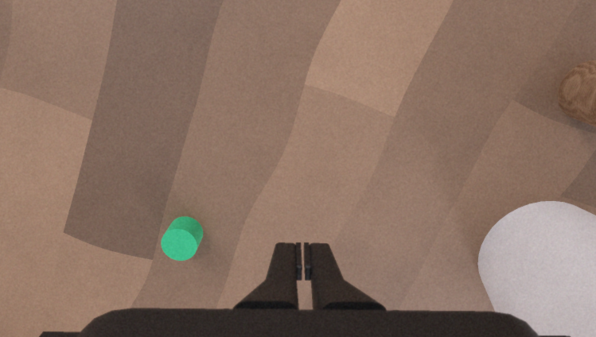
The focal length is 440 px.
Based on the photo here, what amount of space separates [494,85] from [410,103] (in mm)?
39

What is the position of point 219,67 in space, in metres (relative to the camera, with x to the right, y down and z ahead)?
(-0.036, -0.046, 0.200)

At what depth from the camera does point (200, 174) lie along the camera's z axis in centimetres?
21.8

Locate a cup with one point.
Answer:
[563,276]

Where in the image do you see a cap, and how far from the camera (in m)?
(182, 238), 0.214 m

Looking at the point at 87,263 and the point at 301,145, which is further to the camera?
the point at 87,263

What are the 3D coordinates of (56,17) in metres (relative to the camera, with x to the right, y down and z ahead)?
(-0.108, -0.068, 0.194)

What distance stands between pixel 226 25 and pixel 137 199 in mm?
98

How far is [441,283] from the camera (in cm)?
23.6

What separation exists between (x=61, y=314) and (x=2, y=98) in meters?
0.124

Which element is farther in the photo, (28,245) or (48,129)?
(28,245)

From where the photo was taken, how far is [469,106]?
0.672 feet

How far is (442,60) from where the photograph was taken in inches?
7.80

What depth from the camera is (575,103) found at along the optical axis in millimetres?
189

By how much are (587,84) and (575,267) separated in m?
0.076

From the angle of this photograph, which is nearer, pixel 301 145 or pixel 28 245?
pixel 301 145

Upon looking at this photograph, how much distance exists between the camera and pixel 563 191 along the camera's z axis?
21.8 cm

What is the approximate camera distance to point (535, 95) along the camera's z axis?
0.203 meters

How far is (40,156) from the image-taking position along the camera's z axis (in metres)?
0.216
